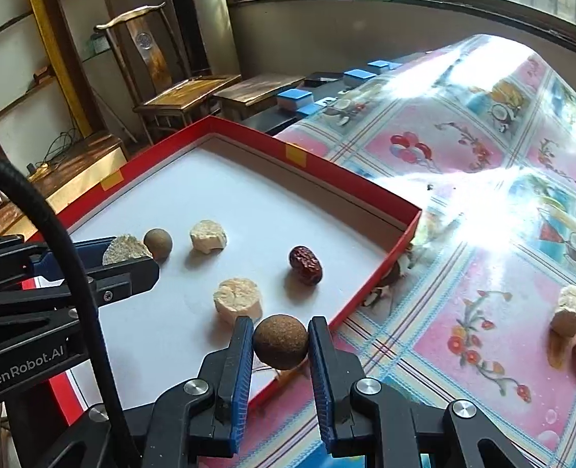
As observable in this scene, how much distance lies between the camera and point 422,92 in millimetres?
336

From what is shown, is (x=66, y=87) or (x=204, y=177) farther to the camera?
(x=66, y=87)

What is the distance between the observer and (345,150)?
31.3cm

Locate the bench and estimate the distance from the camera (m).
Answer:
(262, 91), 1.267 m

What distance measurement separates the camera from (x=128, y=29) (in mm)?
1183

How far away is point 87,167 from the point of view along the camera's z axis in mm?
1368

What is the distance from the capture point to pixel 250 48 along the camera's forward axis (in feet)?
5.695

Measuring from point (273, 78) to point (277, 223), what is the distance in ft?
4.452

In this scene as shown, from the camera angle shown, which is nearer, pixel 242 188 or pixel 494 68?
pixel 242 188

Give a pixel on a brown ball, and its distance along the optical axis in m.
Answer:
(280, 341), 0.111 m

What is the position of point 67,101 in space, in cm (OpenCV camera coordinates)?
(-128.4, -79.9, 140.0)

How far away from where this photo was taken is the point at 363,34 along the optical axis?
1.243 metres

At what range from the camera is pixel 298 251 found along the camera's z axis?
0.681 ft

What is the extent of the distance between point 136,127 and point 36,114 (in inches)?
26.69

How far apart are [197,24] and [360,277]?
1.801 meters

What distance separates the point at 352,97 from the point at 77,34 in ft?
5.839

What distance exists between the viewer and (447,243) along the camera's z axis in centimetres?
22.7

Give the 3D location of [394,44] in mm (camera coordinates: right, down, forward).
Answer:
(485, -852, 1170)

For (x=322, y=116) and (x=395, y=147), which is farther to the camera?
(x=322, y=116)
